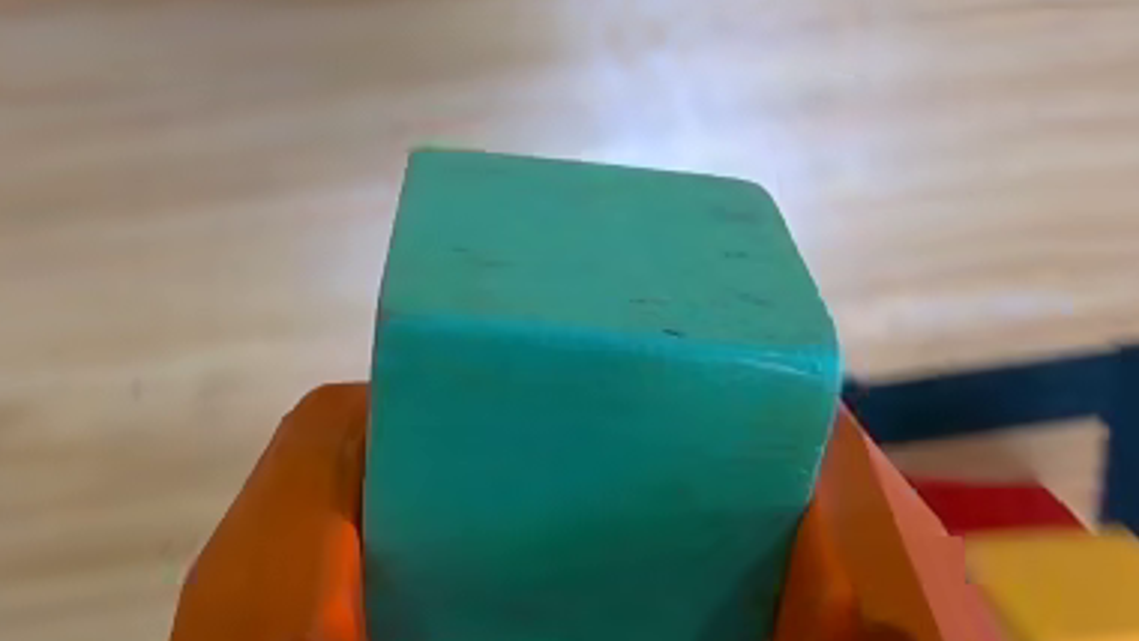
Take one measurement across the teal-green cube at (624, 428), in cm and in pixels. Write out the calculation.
True size ~ 4.1 cm
Edge pixels: (372, 404), (822, 447)
Apparent size = sqrt((822 - 372)**2 + (447 - 404)**2) = 452 px
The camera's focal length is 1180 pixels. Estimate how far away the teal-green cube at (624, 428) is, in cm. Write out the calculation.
Depth = focal length * true size / apparent size = 1180 * 4.1 / 452 = 10.7 cm
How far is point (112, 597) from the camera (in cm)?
29.4
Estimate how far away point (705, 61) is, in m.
0.250
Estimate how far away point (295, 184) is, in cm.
25.6
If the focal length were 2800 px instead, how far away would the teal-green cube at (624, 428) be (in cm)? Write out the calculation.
Depth = focal length * true size / apparent size = 2800 * 4.1 / 452 = 25.4 cm
